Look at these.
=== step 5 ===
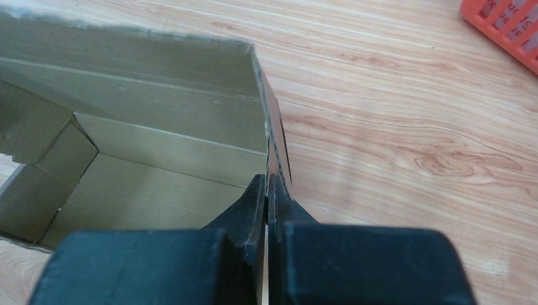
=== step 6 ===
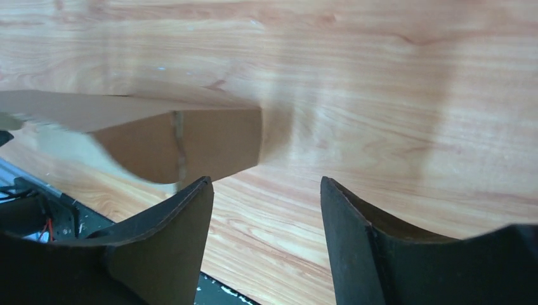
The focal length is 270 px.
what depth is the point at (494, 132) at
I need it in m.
Roughly 0.156 meters from the viewpoint.
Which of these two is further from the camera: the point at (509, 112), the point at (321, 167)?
Probably the point at (321, 167).
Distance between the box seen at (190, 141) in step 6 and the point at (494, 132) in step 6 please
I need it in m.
Roughly 0.178 meters.
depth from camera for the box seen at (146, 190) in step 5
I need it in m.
I'd say 0.237 meters.
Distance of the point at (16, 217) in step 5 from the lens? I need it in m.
It's 0.202 meters away.
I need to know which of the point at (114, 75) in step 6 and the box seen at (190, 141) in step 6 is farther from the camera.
The point at (114, 75) in step 6 is the farther one.
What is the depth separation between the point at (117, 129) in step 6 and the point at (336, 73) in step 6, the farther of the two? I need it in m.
I'd say 0.071 meters.
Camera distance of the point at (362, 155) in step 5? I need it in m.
Roughly 0.233 meters from the viewpoint.
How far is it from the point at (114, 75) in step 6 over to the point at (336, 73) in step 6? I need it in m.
Straight line: 0.263 meters.
